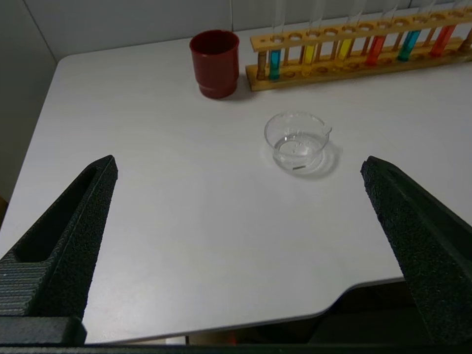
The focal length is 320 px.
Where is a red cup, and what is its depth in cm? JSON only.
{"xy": [214, 45], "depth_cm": 55.1}
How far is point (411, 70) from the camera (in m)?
0.55
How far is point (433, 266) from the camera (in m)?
0.08
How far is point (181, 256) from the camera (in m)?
0.38
